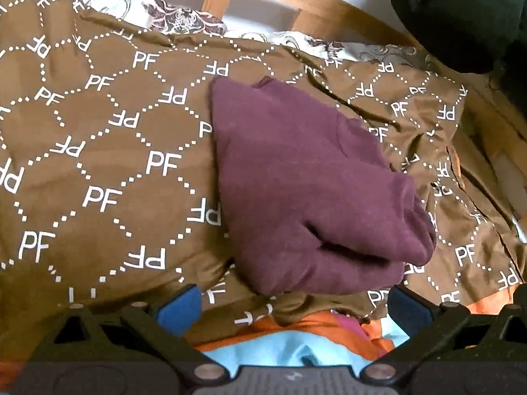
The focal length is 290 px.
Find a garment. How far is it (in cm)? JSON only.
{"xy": [308, 195], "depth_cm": 20.4}
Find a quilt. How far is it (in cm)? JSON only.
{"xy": [96, 148], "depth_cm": 23.1}
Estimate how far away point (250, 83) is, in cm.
36.0
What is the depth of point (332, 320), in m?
0.221
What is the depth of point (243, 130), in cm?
29.0
